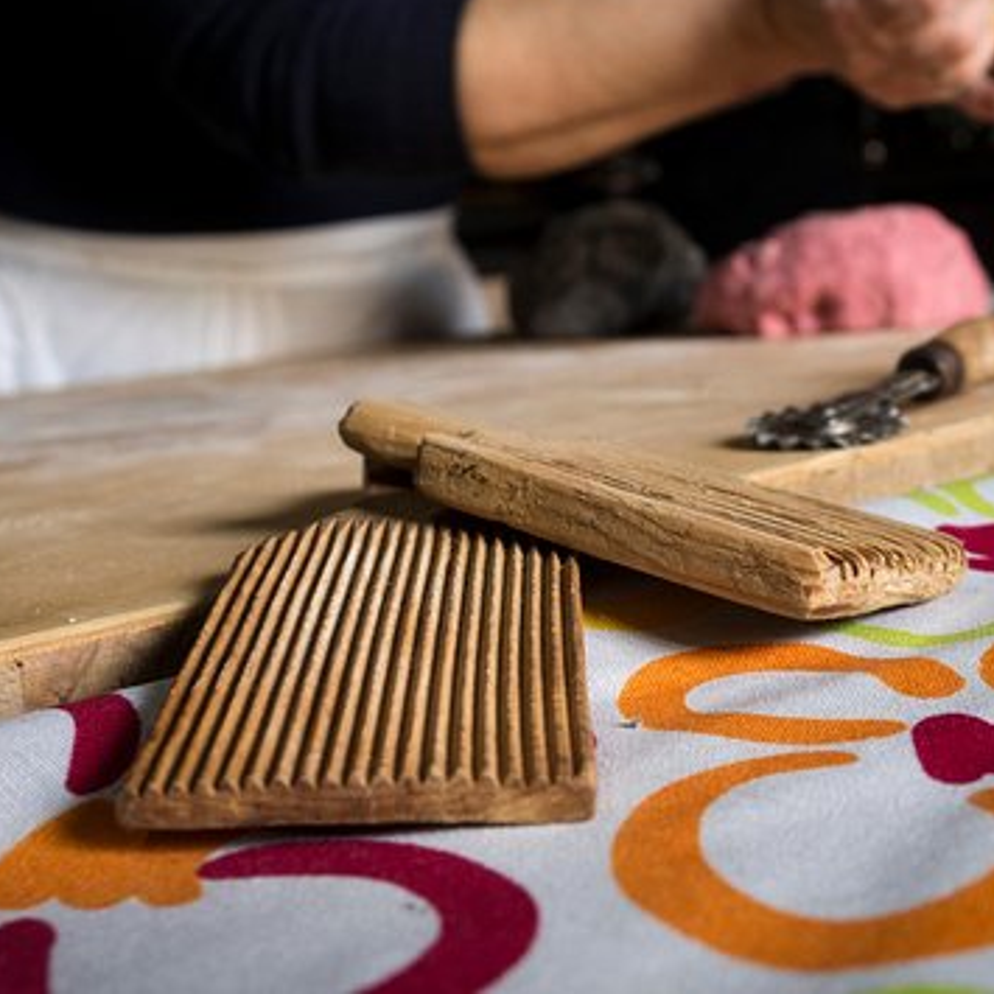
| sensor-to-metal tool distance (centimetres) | 71.7 |
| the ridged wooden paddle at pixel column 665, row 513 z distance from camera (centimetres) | 53.9 |
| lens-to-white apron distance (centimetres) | 114.2 |
